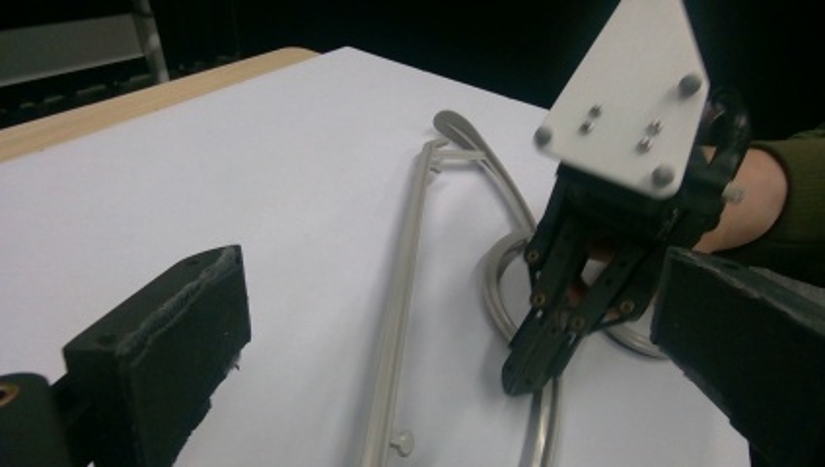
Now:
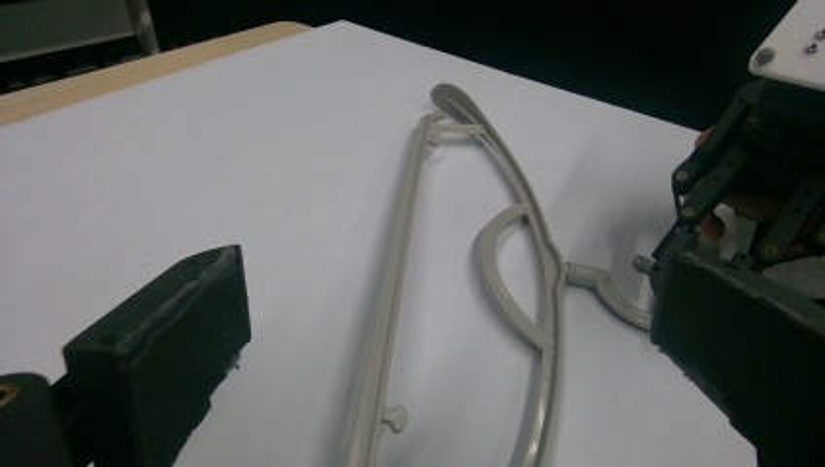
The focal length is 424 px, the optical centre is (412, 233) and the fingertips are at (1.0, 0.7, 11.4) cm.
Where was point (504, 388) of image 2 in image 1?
[507, 413]
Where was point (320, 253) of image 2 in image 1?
[325, 277]
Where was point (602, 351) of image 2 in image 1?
[600, 375]
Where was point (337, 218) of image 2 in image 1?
[342, 243]
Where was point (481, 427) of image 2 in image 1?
[484, 451]
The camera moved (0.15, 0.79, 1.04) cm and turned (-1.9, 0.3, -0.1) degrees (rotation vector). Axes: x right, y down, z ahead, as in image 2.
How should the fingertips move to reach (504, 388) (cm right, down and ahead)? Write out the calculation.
Same point in image 1: (507, 413)
Lens distortion: small
With the camera's turn undone = (507, 413) rotated by (1.9, -0.3, 0.1) degrees = (503, 397)
Shift in y = 397 − 388 = 9 px, too small to triangulate
Depth ≈ 20.6 cm
Right of the camera = (x − centre x) × depth ÷ focal length = (504 − 412) × 20.6 ÷ 424 = 4.5 cm
Down from the camera = (y − centre y) × depth ÷ focal length = (388 − 233) × 20.6 ÷ 424 = 7.5 cm
From the fingertips = (right, down, depth) − fingertips = (4.5, 7.5, 20.6) − (1.0, 0.7, 11.4) = (3.5, 6.8, 9.2) cm
Between the fingers? no
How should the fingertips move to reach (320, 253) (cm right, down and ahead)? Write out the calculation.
Same point in image 1: (325, 277)
Lens distortion: small, but the shift is too small to rely on once the turn is undone
Depth ≈ 25.5 cm
Right of the camera = (x − centre x) × depth ÷ focal length = (320 − 412) × 25.5 ÷ 424 = -5.5 cm
Down from the camera = (y − centre y) × depth ÷ focal length = (253 − 233) × 25.5 ÷ 424 = 1.2 cm
From the fingertips = (right, down, depth) − fingertips = (-5.5, 1.2, 25.5) − (1.0, 0.7, 11.4) = (-6.5, 0.5, 14.1) cm
Between the fingers? no
